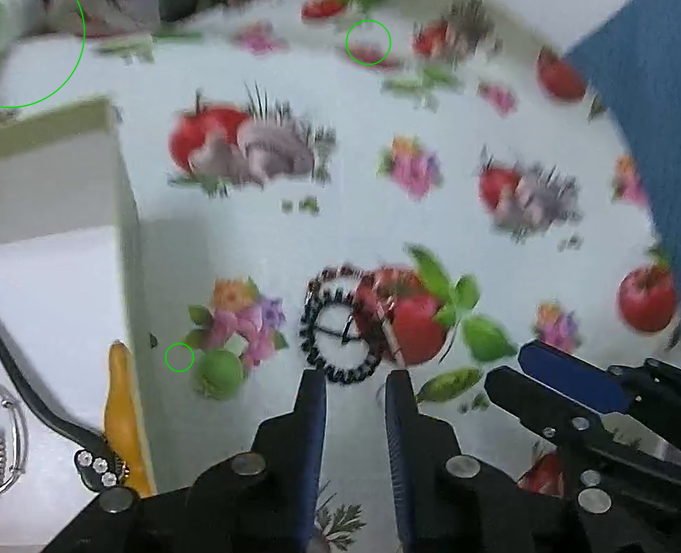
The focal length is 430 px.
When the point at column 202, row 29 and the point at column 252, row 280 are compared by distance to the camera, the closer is the point at column 252, row 280.
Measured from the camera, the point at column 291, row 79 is 31.2 cm away.
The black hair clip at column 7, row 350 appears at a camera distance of 18.3 cm.
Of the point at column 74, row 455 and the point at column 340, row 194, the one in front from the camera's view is the point at column 74, row 455.
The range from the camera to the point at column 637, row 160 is 35.1 cm.
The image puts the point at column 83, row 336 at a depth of 20.4 cm.
